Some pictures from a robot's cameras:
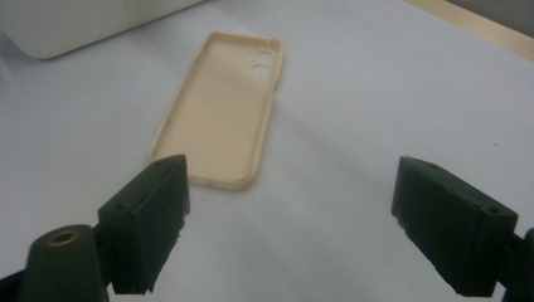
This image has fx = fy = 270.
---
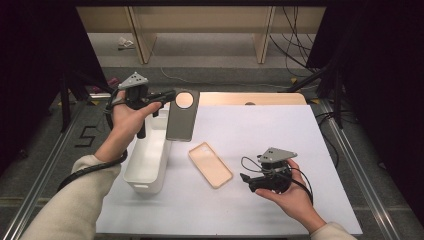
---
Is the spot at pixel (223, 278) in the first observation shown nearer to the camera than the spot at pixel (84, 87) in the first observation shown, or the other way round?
The closer one is the spot at pixel (223, 278) in the first observation shown.
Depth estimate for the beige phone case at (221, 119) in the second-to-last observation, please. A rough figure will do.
Its depth is about 23 cm.
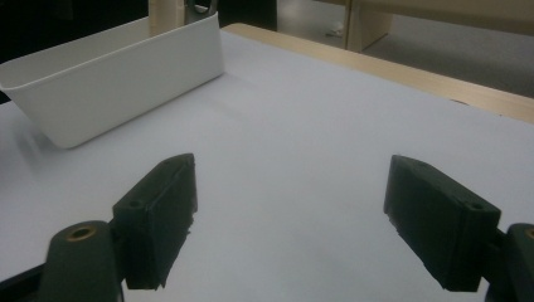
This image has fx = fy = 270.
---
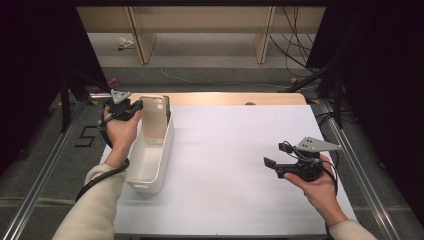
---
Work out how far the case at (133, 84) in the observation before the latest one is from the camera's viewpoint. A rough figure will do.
Roughly 36 cm.
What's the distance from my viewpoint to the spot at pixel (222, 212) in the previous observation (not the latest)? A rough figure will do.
About 26 cm from the camera.
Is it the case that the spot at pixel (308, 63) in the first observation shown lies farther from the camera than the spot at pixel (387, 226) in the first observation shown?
yes
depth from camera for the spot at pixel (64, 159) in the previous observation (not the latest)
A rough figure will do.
Approximately 34 cm.
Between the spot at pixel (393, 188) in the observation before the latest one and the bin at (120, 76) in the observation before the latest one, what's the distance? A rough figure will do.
About 35 cm apart.
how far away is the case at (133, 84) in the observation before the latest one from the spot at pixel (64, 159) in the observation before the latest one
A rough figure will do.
Best guess: 13 cm.
